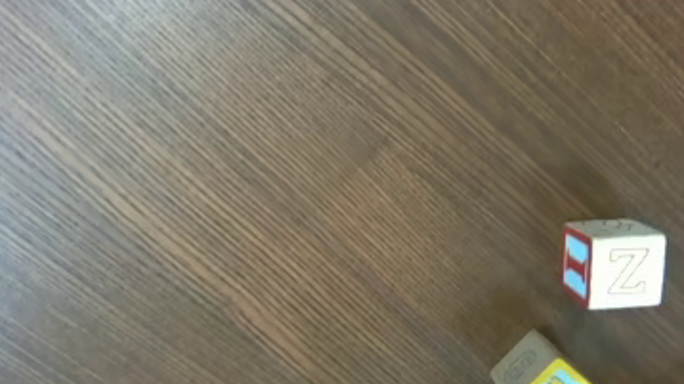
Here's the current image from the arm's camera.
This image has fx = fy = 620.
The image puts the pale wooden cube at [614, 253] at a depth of 243 mm.
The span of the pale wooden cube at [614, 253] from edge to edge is 38 mm.
